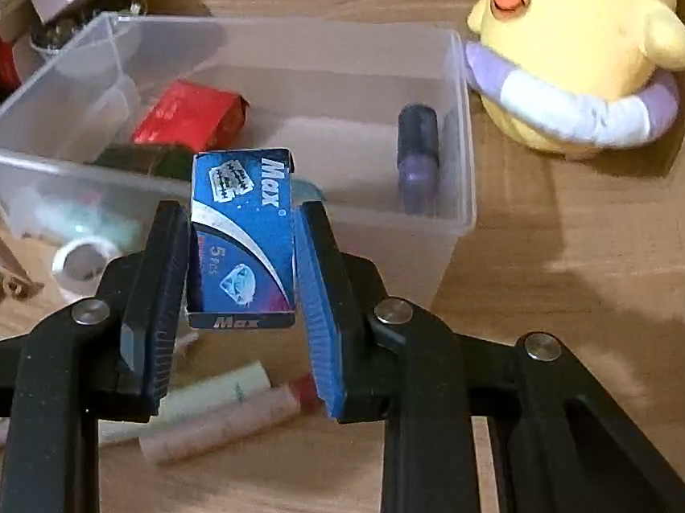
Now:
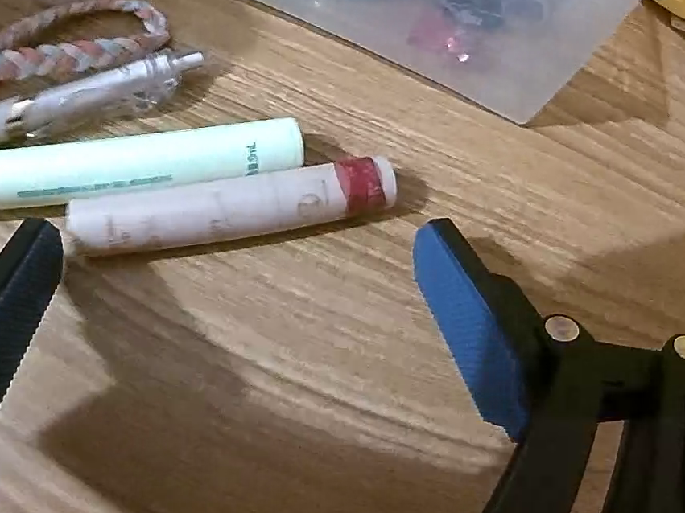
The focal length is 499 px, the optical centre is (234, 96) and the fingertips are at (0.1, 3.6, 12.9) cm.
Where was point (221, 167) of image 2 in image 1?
[222, 403]
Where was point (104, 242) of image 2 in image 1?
[164, 456]
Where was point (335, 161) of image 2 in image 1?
[288, 380]
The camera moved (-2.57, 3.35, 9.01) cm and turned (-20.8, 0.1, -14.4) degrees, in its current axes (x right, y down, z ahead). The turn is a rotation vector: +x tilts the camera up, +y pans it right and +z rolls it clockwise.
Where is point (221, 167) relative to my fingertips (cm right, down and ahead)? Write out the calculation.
Same point in image 1: (222, 403)
Lens distortion: too large to triangulate
Estimated depth ≈ 12.5 cm
Right of the camera = (x − centre x) × depth / focal length = (221 − 234) × 12.5 / 499 = -0.3 cm
Down from the camera = (y − centre y) × depth / focal length = (167 − 96) × 12.5 / 499 = 1.8 cm
From the fingertips = (right, down, depth) − fingertips = (-0.3, 1.8, 12.5) − (0.1, 3.6, 12.9) = (-0.4, -1.8, -0.4) cm
Would closing now pinch that exact spot? no
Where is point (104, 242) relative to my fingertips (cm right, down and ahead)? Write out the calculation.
Same point in image 1: (164, 456)
Lens distortion: too large to triangulate
Estimated depth ≈ 11.4 cm
Right of the camera ≈ -3.2 cm
Down from the camera ≈ 3.5 cm
From the fingertips = (right, down, depth) − fingertips = (-3.2, 3.5, 11.4) − (0.1, 3.6, 12.9) = (-3.3, -0.1, -1.5) cm
Would closing now pinch that exact spot? maybe
